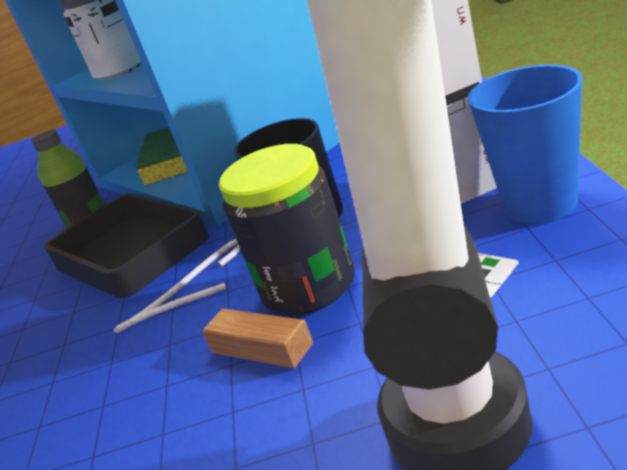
**Question:** Has the block at (259, 337) got more than 1 m of space between it and the camera? Reply YES or NO.
**Answer:** NO

**Question:** Not the pixel distance, the real one: how far is the cup at (532, 139) from the block at (259, 337)? Report lengths in m. No need to be exact.
**Answer:** approximately 0.26 m

**Question:** What's the z-distance of the jar at (287, 228) from the camera? Report lengths in m. No need to be exact.
**Answer:** approximately 0.54 m

**Question:** depth of the bottle at (66, 178)
Report lengths in m. No need to be exact.
**Answer:** approximately 0.80 m

**Question:** Tell me which of the cup at (532, 139) and the surface at (343, 30) sits nearer to the lens.
**Answer:** the surface at (343, 30)

**Question:** distance from camera to the surface at (565, 221)? Report lengths in m. No need to be exact.
**Answer:** approximately 0.59 m

**Question:** i need the depth for the surface at (33, 37)
Report lengths in m. No need to be exact.
**Answer:** approximately 0.87 m

**Question:** Guess how far the surface at (128, 115) is from the lens. Report lengths in m. No need to be exact.
**Answer:** approximately 0.97 m

